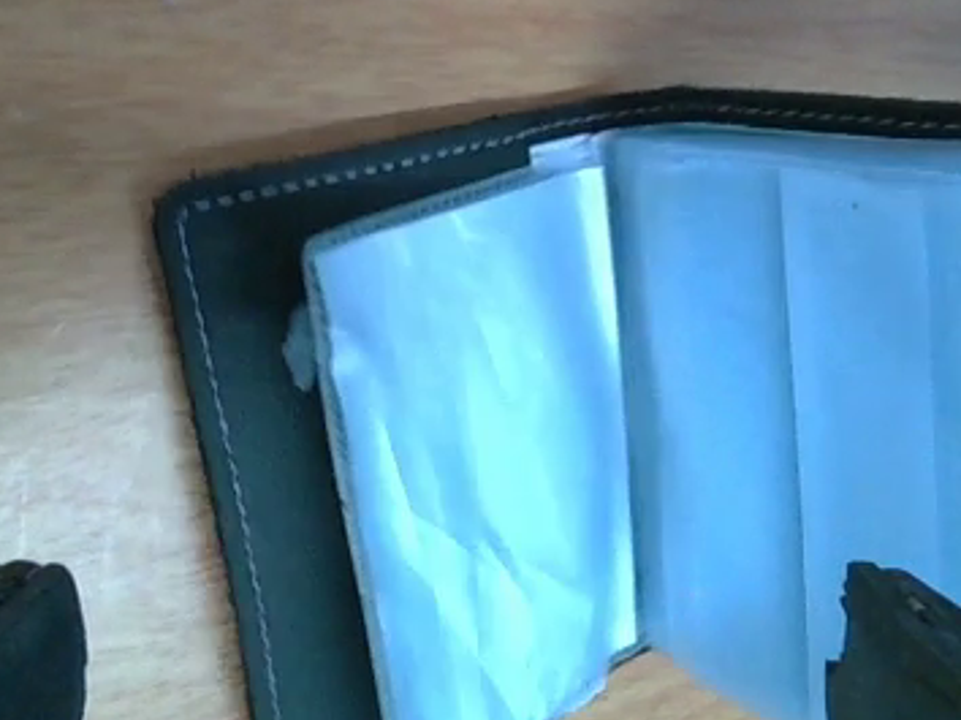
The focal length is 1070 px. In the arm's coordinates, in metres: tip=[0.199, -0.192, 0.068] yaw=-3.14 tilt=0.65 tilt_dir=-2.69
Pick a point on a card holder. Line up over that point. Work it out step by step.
Card holder: at (234, 229)
Going straight down, the gripper lands at: (218, 436)
Error right in the image: about 0.003 m
Error up in the image: about 0.027 m
Image right, in the arm's axes = (cos(yaw), sin(yaw)) = (cos(-3.14), sin(-3.14)) = (-1.000, -0.002)
Image up, in the arm's axes = (-sin(yaw), cos(yaw)) = (0.002, -1.000)
Move = error right * image right + error up * image up = 0.003 * (-1.000, -0.002) + 0.027 * (0.002, -1.000) = (-0.003, -0.027) m
Target = tip + move = (0.199, -0.192) + (-0.003, -0.027) = (0.196, -0.219) m
Distance to move = sqrt((-0.003)^2 + (-0.027)^2) = 0.027 m
Lined up to begin with (within 0.02 m)? 0.027 >= 0.02, so no
